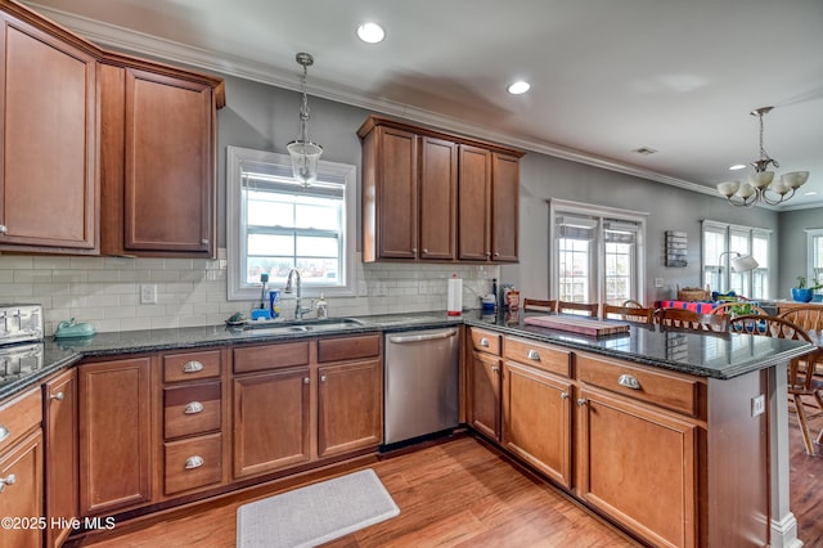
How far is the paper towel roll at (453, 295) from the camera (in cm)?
308.2
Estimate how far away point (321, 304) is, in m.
2.818
